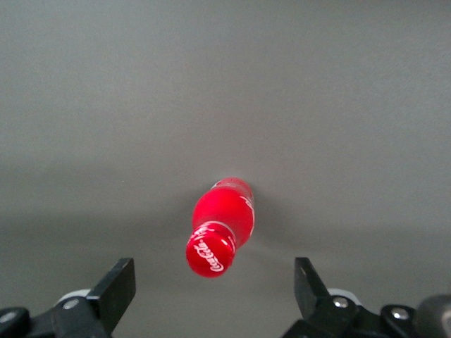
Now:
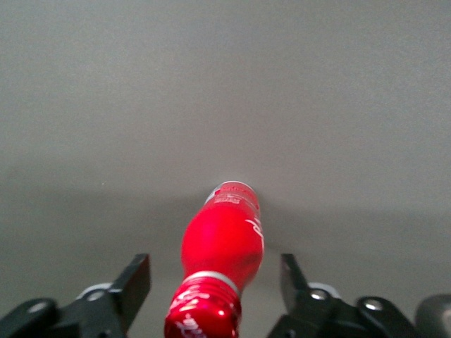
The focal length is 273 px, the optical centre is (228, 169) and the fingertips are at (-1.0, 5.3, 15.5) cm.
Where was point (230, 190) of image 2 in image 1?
[229, 181]
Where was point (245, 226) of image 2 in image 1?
[240, 201]
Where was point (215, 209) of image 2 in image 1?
[218, 191]
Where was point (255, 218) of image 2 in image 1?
[248, 197]
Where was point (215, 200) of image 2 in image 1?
[216, 186]
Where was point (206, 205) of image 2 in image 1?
[210, 190]
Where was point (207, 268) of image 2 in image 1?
[213, 219]
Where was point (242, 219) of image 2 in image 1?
[237, 196]
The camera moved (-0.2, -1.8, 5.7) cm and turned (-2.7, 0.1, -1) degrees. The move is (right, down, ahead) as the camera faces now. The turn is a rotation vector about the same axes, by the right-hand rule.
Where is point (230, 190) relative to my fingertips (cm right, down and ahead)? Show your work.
Match in image 1: (229, 181)
Lens distortion: small
Corrected for the turn = (229, 181) rotated by (2.7, -0.1, 1) degrees = (228, 168)
Disparity in y = 168 − 190 = -22 px
Pixels from centre = 168 − 169 = -1 px
Depth = (focal length × move down − pixels from centre × move ahead) ÷ disparity = (273 × (-1.8) − (-1) × 5.7) ÷ (-22) = (-491.4 − (-5.7)) ÷ (-22) = -485.7 ÷ (-22) = 22.1 cm
Right of the camera = (x − centre x) × depth ÷ focal length = (230 − 228) × 22.1 ÷ 273 = 0.2 cm
Down from the camera = (y − centre y) × depth ÷ focal length = (190 − 169) × 22.1 ÷ 273 = 1.7 cm
From the fingertips = (right, down, depth) − fingertips = (0.2, 1.7, 22.1) − (-1.0, 5.3, 15.5) = (1.2, -3.6, 6.6) cm
If I closed now, would that point be between the fingertips? no
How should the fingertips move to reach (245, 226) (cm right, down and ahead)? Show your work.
Match in image 1: (240, 201)
Lens distortion: small
Corrected for the turn = (240, 201) rotated by (2.7, -0.1, 1) degrees = (239, 188)
Disparity in y = 188 − 226 = -38 px
Pixels from centre = 188 − 169 = 19 px
Depth = (focal length × move down − pixels from centre × move ahead) ÷ disparity = (273 × (-1.8) − 19 × 5.7) ÷ (-38) = (-491.4 − 108.3) ÷ (-38) = -599.7 ÷ (-38) = 15.8 cm
Right of the camera = (x − centre x) × depth ÷ focal length = (245 − 228) × 15.8 ÷ 273 = 1.0 cm
Down from the camera = (y − centre y) × depth ÷ focal length = (226 − 169) × 15.8 ÷ 273 = 3.3 cm
From the fingertips = (right, down, depth) − fingertips = (1.0, 3.3, 15.8) − (-1.0, 5.3, 15.5) = (2.0, -2.0, 0.3) cm
If I closed now, would that point be between the fingertips? no
